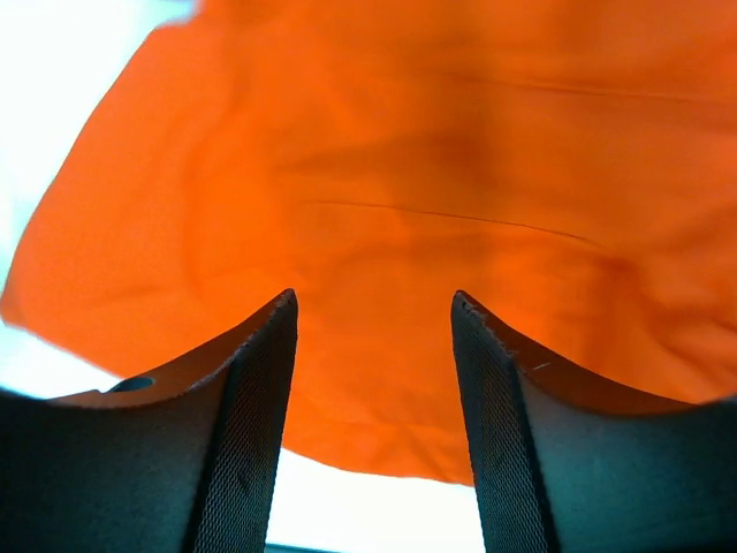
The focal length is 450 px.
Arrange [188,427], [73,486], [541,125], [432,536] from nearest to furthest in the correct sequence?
[73,486]
[188,427]
[541,125]
[432,536]

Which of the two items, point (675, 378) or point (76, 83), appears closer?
point (675, 378)

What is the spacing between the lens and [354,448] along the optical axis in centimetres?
30.2

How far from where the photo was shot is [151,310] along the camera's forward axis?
32.7cm

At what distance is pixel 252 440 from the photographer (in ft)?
0.32

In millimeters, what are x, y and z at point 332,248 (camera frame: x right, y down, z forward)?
(-24, -15, 273)

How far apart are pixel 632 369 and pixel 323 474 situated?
0.721 feet

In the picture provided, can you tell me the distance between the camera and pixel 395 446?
0.29m

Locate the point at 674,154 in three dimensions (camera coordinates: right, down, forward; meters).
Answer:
(0.139, -0.053, 0.203)

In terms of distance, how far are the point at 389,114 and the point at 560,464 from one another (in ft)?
0.69

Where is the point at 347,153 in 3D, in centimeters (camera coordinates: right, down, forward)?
(-1.4, -6.7, 25.3)

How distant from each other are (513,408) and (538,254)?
0.17 m

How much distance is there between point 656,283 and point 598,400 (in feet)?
0.59

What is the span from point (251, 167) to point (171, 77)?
0.231ft

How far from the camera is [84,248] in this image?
0.32 metres

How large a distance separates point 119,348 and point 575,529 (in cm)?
36.0

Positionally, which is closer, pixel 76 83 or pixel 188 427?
pixel 188 427

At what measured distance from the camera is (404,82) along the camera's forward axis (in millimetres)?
238

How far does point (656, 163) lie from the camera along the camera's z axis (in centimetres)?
20.6

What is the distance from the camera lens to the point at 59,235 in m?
0.32

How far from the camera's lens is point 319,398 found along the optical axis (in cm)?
29.7

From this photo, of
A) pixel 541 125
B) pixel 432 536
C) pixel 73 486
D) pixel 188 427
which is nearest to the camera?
pixel 73 486
